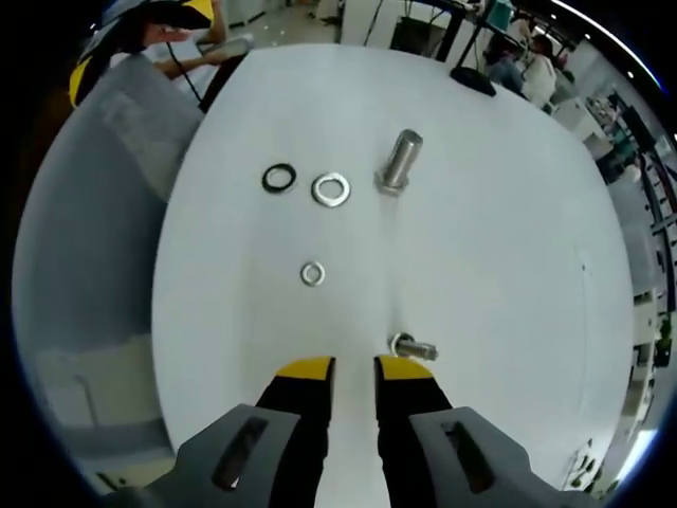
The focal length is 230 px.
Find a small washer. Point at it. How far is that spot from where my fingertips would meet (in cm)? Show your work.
Where the fingertips would meet: pixel (352, 361), depth ~ 12.5 cm
Small washer: pixel (330, 177), depth ~ 19.8 cm
Forward = object depth - fingertip depth = 19.8 - 12.5 = 7.3 cm
Right of the fingertips ~ -1.8 cm
Down from the fingertips ~ -13.7 cm
Straight-line distance = sqrt(forward**2 + right**2 + down**2) = sqrt(7.3**2 + (-1.8)**2 + (-13.7)**2) = 15.6 cm
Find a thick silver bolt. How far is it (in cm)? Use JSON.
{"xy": [391, 179], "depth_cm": 18.5}
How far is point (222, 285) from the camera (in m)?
0.165
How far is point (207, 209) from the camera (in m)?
0.181
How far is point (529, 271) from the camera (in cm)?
19.7
